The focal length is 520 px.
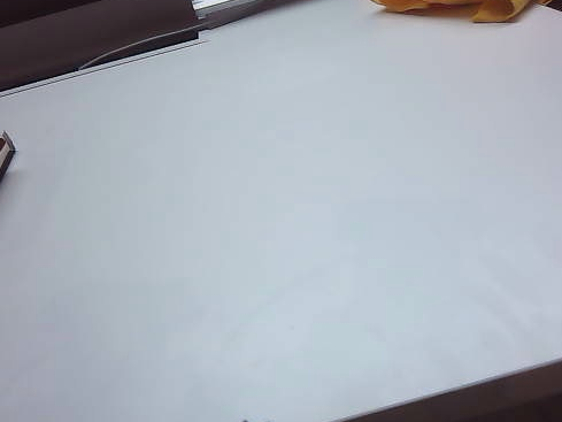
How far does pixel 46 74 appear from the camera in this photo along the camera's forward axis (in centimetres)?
70.8

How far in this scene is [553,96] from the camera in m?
0.39

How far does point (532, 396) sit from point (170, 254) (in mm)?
222

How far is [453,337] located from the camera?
0.24 meters

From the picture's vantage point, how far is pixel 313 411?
230 mm

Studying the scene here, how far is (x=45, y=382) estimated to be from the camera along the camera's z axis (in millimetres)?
279

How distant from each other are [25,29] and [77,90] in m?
0.17

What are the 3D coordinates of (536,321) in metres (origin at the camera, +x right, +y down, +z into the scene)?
(0.119, 0.051, 0.239)

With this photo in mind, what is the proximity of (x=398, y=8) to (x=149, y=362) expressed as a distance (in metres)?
0.49

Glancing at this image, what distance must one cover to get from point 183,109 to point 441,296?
342 millimetres

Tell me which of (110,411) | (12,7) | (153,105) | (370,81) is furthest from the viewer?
(12,7)

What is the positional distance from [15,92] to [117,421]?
1.820 feet

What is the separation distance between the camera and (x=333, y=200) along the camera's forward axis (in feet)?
1.14

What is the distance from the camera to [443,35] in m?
0.52

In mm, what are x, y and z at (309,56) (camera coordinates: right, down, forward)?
(31, -163, 556)

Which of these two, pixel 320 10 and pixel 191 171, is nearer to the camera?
pixel 191 171

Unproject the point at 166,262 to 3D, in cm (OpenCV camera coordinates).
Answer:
(-7.3, 3.3, 33.6)

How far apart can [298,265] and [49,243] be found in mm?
192

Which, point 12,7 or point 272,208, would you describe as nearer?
point 272,208

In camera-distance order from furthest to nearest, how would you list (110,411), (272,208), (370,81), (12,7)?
(12,7) > (370,81) > (272,208) > (110,411)

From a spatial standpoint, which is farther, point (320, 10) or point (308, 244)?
point (320, 10)

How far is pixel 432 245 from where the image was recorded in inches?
11.55

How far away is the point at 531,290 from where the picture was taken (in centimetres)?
25.3
